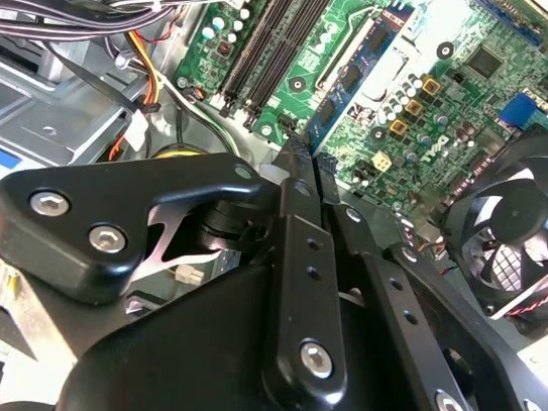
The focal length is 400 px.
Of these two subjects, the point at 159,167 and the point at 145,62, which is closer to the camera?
the point at 159,167

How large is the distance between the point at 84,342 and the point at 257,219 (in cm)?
5.7

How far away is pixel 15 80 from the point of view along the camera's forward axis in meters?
0.198

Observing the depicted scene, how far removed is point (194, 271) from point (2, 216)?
239 millimetres

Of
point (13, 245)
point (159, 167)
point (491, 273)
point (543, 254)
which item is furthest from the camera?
point (491, 273)

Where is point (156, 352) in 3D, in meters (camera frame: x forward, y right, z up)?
(0.061, -0.018, -0.022)

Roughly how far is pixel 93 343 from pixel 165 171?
1.76 inches

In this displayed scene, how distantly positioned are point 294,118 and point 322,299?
241 mm

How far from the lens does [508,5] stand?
0.717 ft

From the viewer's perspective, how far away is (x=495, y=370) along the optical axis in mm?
85

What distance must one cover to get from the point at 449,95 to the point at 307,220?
0.772 feet

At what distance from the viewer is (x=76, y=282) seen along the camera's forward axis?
0.225 ft

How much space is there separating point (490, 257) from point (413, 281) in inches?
6.52

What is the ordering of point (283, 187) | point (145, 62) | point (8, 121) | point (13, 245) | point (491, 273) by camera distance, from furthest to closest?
point (145, 62)
point (491, 273)
point (8, 121)
point (283, 187)
point (13, 245)

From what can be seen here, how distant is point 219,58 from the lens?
0.920 ft

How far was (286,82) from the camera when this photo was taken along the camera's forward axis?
290 millimetres

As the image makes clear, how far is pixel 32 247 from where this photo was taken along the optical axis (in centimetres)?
6.9

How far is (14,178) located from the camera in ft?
0.245

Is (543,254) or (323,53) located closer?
(543,254)

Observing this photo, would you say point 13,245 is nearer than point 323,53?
Yes

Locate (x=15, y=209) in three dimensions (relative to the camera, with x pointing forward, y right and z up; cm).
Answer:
(6.9, -4.5, -0.1)

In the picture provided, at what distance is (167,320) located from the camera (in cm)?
6.7

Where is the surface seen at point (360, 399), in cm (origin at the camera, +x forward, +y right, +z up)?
(6.9, 1.5, -3.3)
